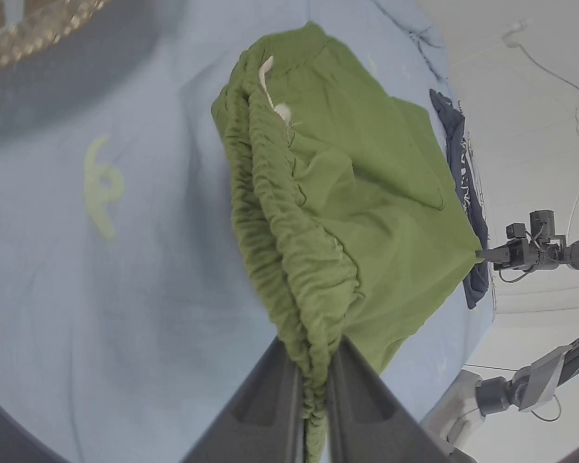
Compared to point 189,308, how much farther from the lens is point 512,76, in millimetres? No need to be exact. 567 mm
Give me the depth of point 440,396. Give it in millimetres. No need to be exact. 354 mm
How far from the camera would you say point 173,272 is, in millimetres? No need to be exact. 126 mm
Is point 504,82 farther from the camera than point 145,363, or is it the other way around? point 504,82
How far from the camera would you say point 351,26 is, in millimetres? No need to be exact. 311 mm
